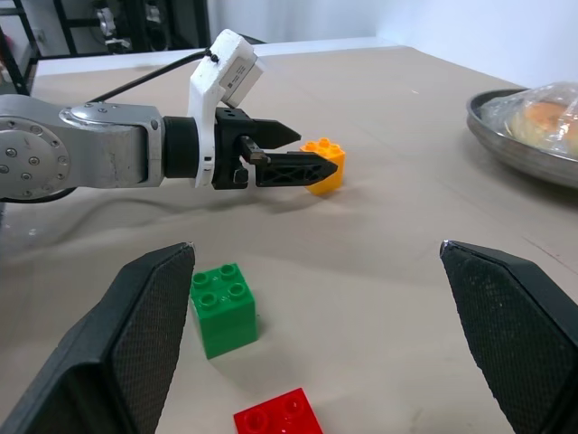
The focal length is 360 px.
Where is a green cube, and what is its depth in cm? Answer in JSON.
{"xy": [222, 306], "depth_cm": 18.3}
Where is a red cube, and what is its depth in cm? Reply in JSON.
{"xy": [281, 419], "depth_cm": 14.0}
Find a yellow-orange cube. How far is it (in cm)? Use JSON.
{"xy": [334, 179], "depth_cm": 32.8}
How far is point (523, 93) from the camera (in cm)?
38.1
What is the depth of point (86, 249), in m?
0.263
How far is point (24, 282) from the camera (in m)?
0.236
